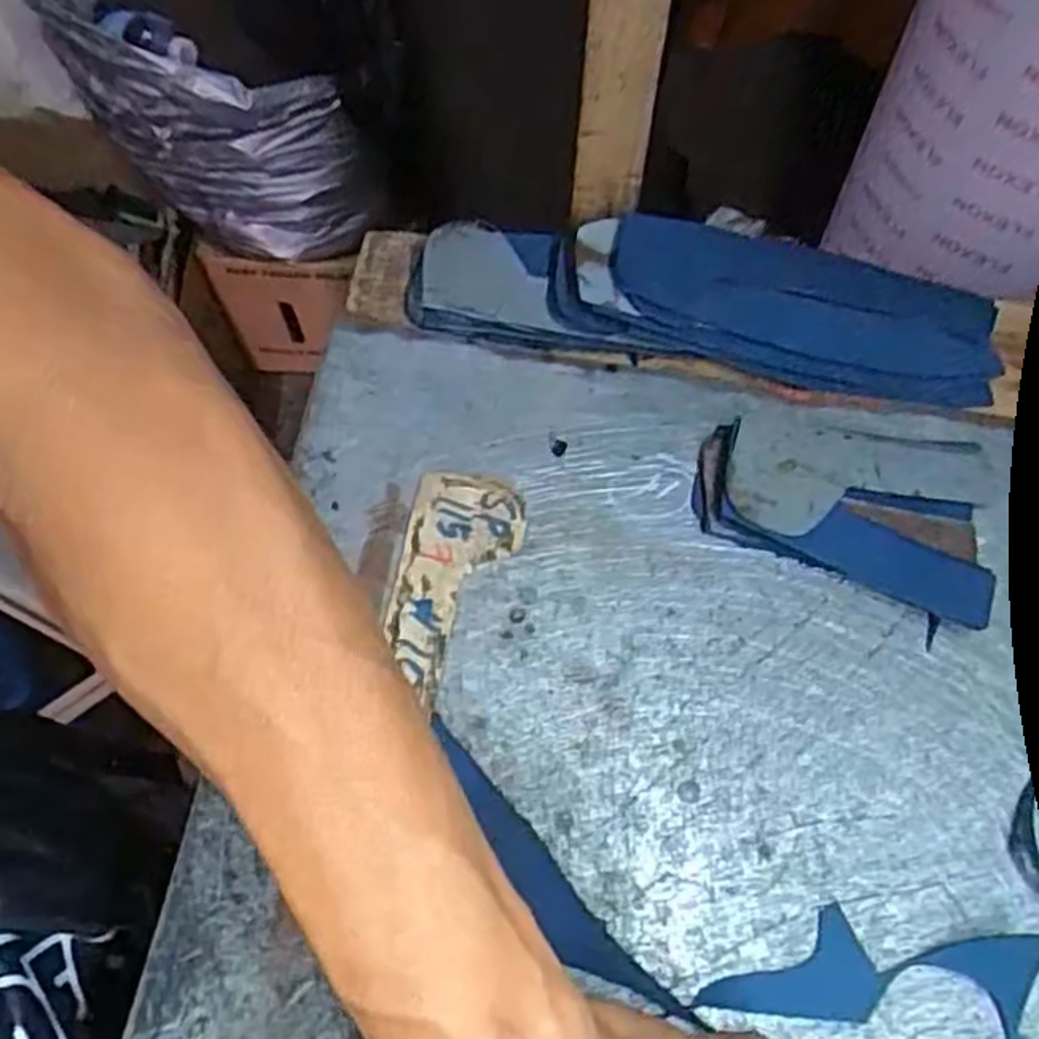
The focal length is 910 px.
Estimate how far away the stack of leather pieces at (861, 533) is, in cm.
45.9
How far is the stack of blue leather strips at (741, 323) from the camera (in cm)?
50.7
